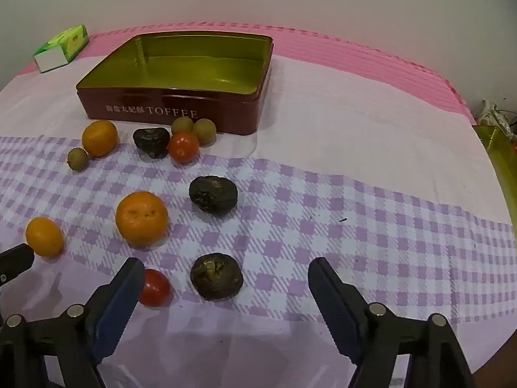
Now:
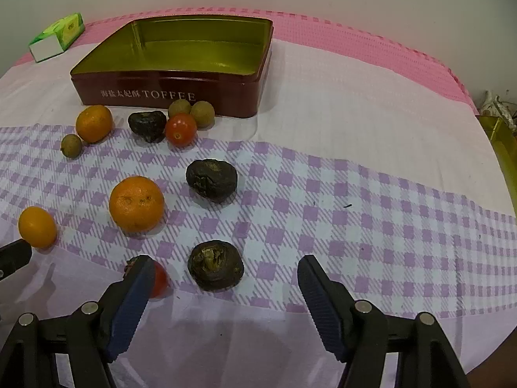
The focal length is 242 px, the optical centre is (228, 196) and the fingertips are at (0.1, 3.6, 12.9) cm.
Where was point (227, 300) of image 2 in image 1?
[228, 308]
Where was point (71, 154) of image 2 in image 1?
[77, 167]
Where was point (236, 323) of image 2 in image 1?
[235, 330]
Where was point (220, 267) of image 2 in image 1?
[220, 278]
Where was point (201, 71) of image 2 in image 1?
[203, 90]
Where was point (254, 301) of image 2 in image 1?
[252, 310]
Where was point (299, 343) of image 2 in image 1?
[296, 351]
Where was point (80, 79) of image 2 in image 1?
[86, 93]
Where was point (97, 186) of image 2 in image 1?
[103, 199]
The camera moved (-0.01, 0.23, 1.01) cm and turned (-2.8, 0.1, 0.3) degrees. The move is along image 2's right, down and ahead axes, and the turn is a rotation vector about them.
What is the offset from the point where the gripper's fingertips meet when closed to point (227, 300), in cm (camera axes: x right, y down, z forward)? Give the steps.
Same point in image 1: (228, 308)
Lens distortion: small
With the camera's turn undone = (228, 308) rotated by (2.8, -0.1, -0.3) degrees = (228, 294)
Shift in y = 294 - 300 = -6 px, too small to triangulate
Depth ≈ 15.3 cm
Right of the camera ≈ 0.0 cm
Down from the camera ≈ 7.0 cm
Offset = (right, down, depth) - fingertips = (0.0, 7.0, 15.3) - (0.1, 3.6, 12.9) = (-0.1, 3.4, 2.4) cm
Between the fingers? no
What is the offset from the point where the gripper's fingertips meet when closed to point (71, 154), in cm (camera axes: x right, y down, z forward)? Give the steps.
Same point in image 1: (77, 167)
Lens distortion: too large to triangulate
Depth ≈ 20.9 cm
Right of the camera ≈ -16.2 cm
Down from the camera ≈ -4.4 cm
Offset = (right, down, depth) - fingertips = (-16.2, -4.4, 20.9) - (0.1, 3.6, 12.9) = (-16.3, -8.0, 8.0) cm
Between the fingers? no
